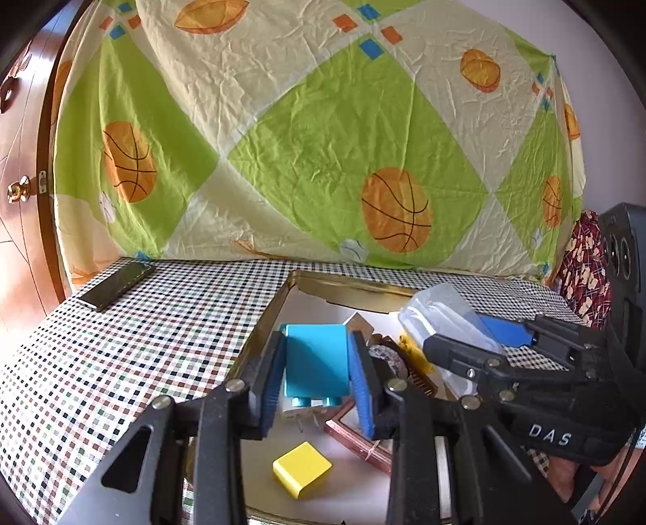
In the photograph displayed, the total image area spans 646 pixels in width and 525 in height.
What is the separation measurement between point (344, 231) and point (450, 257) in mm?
249

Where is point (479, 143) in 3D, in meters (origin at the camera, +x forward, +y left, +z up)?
(0.375, -0.341, 0.275)

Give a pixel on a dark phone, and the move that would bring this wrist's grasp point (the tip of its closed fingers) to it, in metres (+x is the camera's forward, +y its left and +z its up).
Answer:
(117, 285), offset (0.182, 0.328, 0.019)

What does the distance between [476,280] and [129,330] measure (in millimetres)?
667

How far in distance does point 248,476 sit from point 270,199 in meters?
0.391

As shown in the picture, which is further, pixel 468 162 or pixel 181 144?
pixel 468 162

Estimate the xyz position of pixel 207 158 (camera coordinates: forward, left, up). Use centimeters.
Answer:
(36.0, 18.6, 20.2)

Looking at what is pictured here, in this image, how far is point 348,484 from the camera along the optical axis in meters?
0.124

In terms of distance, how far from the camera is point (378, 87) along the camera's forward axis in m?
0.321

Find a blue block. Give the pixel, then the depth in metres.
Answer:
[317,360], 0.113 metres

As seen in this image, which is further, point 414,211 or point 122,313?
point 414,211

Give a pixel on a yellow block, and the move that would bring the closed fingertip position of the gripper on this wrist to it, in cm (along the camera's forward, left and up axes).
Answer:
(302, 469), offset (-2.0, 0.8, -7.7)

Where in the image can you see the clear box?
(444, 319)

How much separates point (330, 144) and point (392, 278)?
0.882ft

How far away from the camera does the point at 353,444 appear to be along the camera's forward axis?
146 mm

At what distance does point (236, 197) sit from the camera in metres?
0.401

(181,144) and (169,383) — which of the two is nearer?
(169,383)

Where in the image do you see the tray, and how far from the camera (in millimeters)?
(269, 313), 246 millimeters

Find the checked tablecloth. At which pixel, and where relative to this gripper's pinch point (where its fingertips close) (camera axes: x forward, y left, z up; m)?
(141, 347), offset (0.089, 0.196, -0.046)

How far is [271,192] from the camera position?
397 millimetres

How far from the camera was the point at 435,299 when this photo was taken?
153 millimetres

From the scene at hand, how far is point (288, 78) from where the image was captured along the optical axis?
0.301 metres

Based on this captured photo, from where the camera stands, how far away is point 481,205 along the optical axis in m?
0.433
